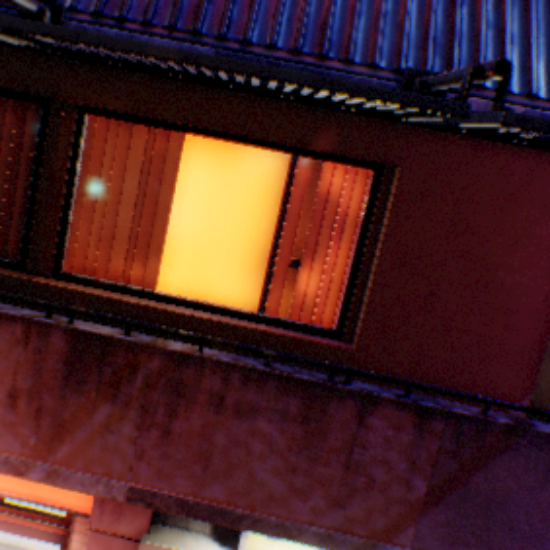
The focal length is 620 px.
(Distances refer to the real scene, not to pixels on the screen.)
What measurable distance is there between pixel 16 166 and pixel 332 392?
3.55m

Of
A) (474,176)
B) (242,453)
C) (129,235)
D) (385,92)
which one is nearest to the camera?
(385,92)

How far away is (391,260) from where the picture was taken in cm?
556

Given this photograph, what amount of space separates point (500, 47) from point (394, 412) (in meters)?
2.52

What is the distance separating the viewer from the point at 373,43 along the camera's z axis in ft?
13.4

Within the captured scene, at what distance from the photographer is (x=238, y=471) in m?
4.52

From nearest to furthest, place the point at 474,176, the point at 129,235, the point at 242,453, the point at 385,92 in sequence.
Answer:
the point at 385,92, the point at 242,453, the point at 474,176, the point at 129,235

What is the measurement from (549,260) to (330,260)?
1.81 meters

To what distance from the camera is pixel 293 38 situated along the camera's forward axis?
4016mm

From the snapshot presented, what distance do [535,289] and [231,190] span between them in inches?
110

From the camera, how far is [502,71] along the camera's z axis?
9.16 ft

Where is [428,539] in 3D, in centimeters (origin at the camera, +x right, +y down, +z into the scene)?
(102, 180, 468)

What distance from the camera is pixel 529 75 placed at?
4.15 meters

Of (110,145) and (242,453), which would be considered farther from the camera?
(110,145)

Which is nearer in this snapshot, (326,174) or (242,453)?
(242,453)

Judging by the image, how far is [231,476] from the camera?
4530mm

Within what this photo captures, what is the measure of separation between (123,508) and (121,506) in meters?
0.03

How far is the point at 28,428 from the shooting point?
4.40 meters

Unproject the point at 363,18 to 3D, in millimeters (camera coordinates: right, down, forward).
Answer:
(576, -1736, 4161)

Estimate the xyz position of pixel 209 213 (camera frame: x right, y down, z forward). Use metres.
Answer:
(-0.67, -0.62, 6.04)

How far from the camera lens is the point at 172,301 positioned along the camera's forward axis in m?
5.72

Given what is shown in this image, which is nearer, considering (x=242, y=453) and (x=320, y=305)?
(x=242, y=453)

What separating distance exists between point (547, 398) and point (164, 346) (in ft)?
8.65
